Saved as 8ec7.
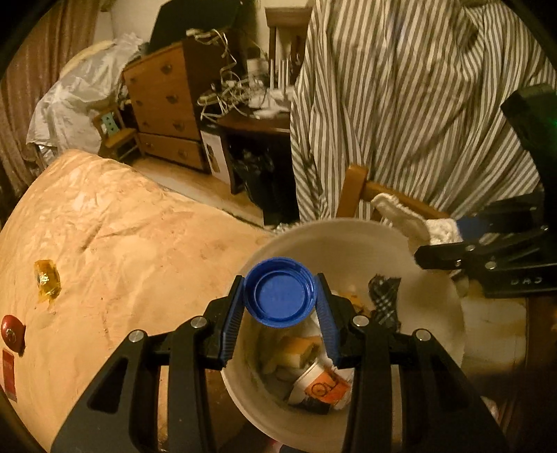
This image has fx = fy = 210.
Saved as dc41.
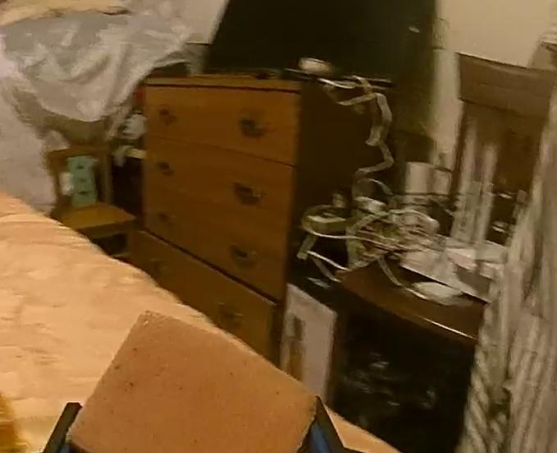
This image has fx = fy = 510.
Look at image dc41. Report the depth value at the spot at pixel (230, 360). 4.2 inches
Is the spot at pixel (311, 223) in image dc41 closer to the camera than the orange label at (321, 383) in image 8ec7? no
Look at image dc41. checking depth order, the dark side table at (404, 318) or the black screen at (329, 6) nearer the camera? the dark side table
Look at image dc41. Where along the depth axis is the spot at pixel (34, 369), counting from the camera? 19.5 inches
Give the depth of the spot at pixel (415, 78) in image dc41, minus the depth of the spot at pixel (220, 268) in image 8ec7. 47.5 inches
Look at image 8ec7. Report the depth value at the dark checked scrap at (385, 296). 10.8 inches
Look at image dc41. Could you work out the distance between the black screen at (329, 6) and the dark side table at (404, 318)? 42.4 inches
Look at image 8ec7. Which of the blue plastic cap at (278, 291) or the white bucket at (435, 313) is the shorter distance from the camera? the blue plastic cap
